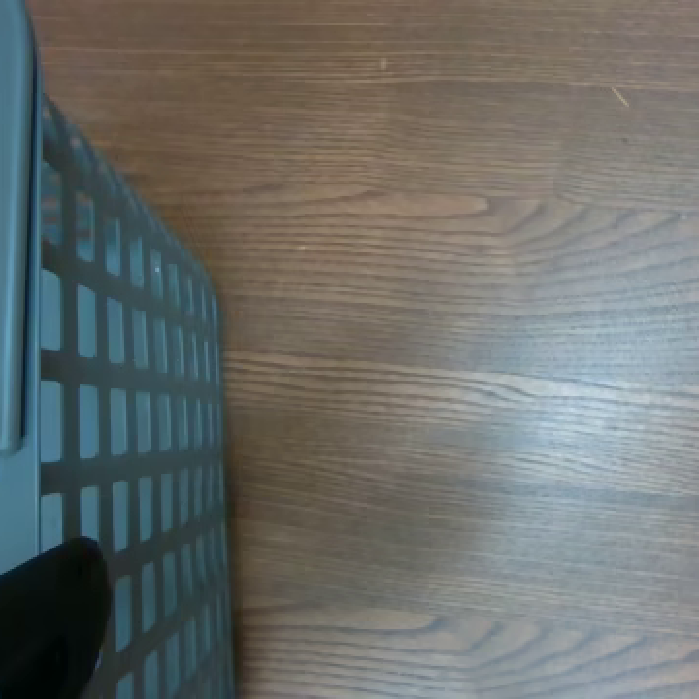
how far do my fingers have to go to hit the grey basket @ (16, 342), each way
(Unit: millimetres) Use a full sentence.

The arm brings its fingertips to the grey basket @ (16, 342) by translating the gripper 109 mm left, 2 mm up and 78 mm forward.

